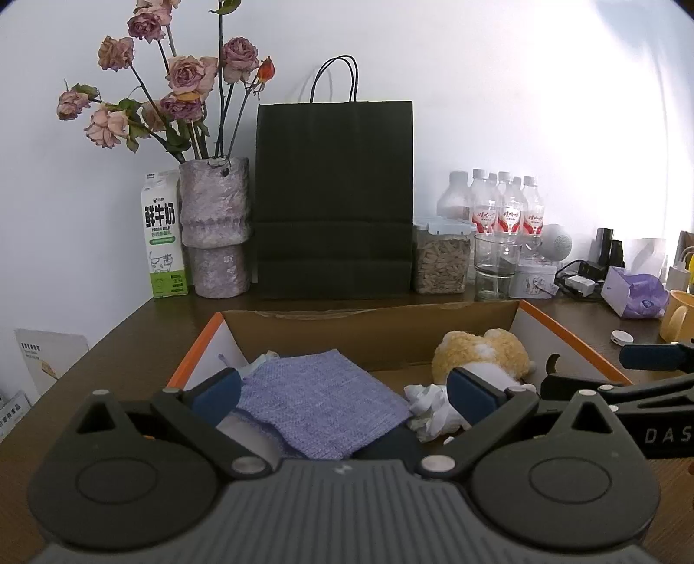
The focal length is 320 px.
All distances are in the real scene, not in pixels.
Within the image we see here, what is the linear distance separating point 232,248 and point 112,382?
1.006ft

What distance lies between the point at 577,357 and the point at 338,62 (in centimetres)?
61.7

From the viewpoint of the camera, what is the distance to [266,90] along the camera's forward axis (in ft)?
1.739

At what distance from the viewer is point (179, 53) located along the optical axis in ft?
1.585

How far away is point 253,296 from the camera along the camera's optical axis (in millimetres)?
560

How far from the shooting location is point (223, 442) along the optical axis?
2.59 inches

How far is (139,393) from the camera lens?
28.4cm

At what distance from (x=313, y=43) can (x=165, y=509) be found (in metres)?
0.697

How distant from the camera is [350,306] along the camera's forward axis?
522mm

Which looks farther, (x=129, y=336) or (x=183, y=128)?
(x=183, y=128)

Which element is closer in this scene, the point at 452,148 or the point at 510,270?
the point at 510,270

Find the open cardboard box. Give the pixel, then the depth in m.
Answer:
[372, 334], 0.331 m

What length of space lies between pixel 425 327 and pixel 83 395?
1.292ft

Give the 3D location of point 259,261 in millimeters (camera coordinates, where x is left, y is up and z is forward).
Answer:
(143, 48, 529)

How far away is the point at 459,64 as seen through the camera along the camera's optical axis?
1.700 feet

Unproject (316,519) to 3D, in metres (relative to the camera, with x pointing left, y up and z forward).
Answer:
(0.005, -0.038, 0.044)

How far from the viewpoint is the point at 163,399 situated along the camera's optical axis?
0.271 ft

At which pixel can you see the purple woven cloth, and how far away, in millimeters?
(321,398), 207 millimeters
